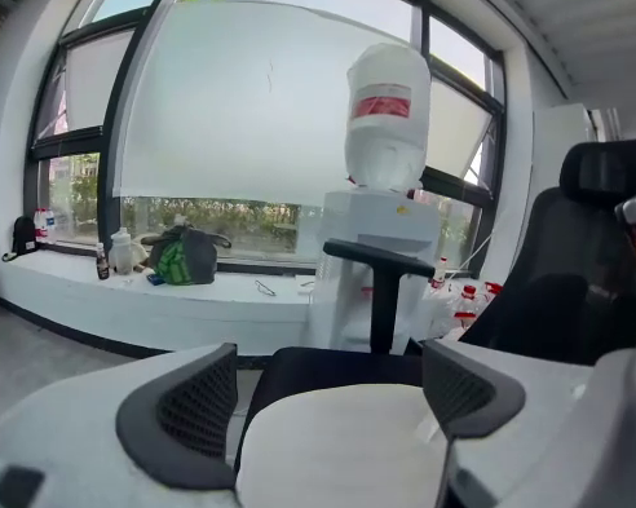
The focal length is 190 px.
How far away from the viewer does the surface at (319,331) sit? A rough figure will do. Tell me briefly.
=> That's 64 cm.
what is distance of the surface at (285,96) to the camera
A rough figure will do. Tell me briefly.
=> I'd estimate 87 cm.
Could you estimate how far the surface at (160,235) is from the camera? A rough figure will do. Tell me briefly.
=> Roughly 76 cm from the viewpoint.
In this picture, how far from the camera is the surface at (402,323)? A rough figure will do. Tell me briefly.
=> It's about 59 cm away.
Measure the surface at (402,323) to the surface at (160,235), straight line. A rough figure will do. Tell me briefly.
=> My estimate is 104 cm.
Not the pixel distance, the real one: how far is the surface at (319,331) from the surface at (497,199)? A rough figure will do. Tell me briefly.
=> Around 173 cm, point to point.
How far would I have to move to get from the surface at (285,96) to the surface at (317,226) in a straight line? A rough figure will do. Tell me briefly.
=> The distance is about 76 cm.
